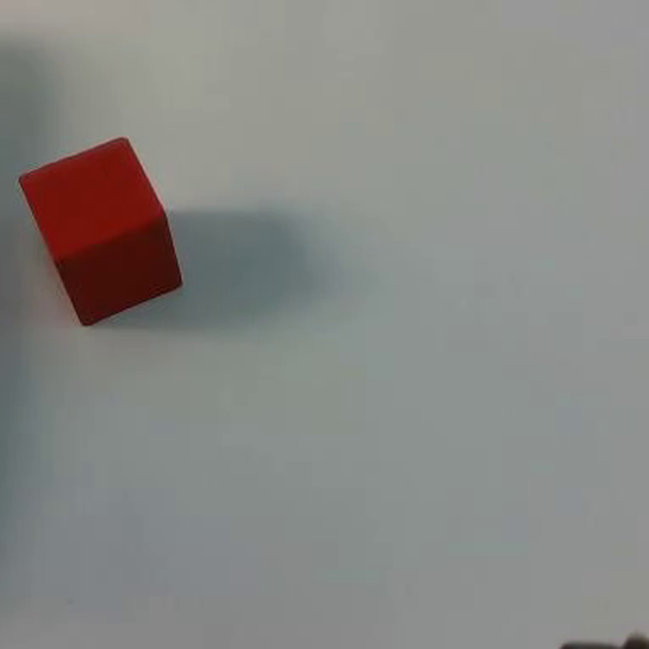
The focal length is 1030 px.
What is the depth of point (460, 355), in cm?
43.1
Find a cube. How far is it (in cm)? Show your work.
Position in the image: (100, 216)
Edge pixels: (74, 156), (138, 304)
Size in pixels = √((138 − 74)² + (304 − 156)²) = 161 px
Real size ≈ 6.7 cm
Distance from the camera = focal length × real size / size in pixels = 1030 × 6.7 / 161 = 42.9 cm
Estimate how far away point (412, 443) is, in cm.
41.4
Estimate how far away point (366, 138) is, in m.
0.489
